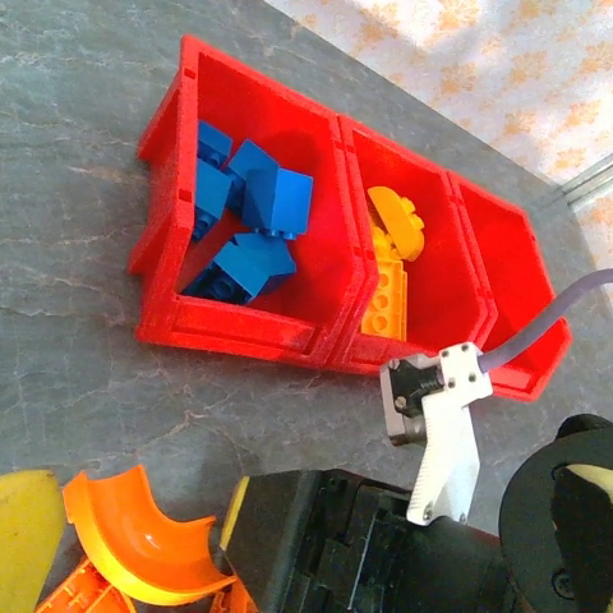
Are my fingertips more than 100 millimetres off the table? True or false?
true
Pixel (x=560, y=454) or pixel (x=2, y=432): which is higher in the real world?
pixel (x=560, y=454)
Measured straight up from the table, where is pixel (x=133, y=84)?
around 0 millimetres
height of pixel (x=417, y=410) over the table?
around 117 millimetres
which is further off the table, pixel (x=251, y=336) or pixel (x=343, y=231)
pixel (x=343, y=231)
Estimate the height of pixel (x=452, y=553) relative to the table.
around 127 millimetres
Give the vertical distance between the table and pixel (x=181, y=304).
around 45 millimetres
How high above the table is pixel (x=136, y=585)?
around 30 millimetres
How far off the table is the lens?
around 261 millimetres
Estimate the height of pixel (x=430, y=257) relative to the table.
around 49 millimetres
